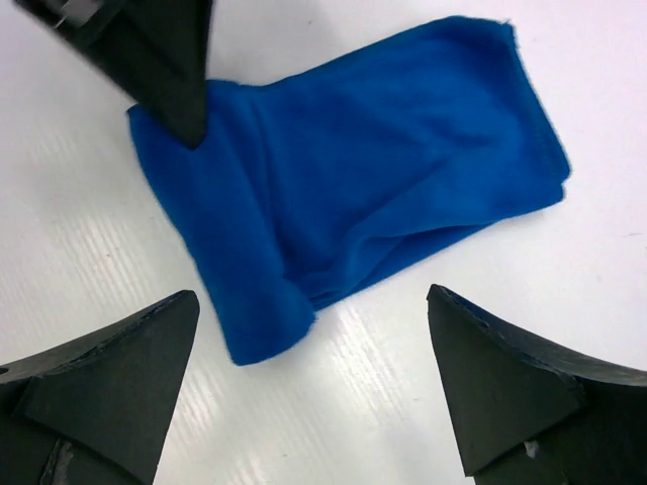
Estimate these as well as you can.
Quick check: how far is the towel at (354, 182) from the surface at (205, 405)?
The distance separating the towel at (354, 182) and the surface at (205, 405) is roughly 17.3 cm.
distance the surface at (281, 248) and the surface at (577, 346)
The 3D distance between the surface at (281, 248) and the surface at (577, 346) comes to 22.7 cm.
Straight-line distance, the surface at (78, 290) to the surface at (551, 455)?
The straight-line distance between the surface at (78, 290) and the surface at (551, 455) is 26.0 cm.
What's the distance from my viewpoint to the towel at (354, 182)?
Relative to the camera, the towel at (354, 182) sits at a depth of 26.5 cm.
Which one is deeper in the image, the surface at (551, 455) or the surface at (281, 248)?
Checking the surface at (281, 248) against the surface at (551, 455), the farther from the camera turns out to be the surface at (281, 248).
Camera distance of the surface at (201, 140)?
The surface at (201, 140) is at a depth of 21.1 cm.
The surface at (205, 405) is how far from the camera?
The surface at (205, 405) sits 25.0 cm from the camera.
Can you measure the surface at (340, 160) to the surface at (201, 140)?
Going straight from the surface at (340, 160) to the surface at (201, 140) covers 9.3 cm.
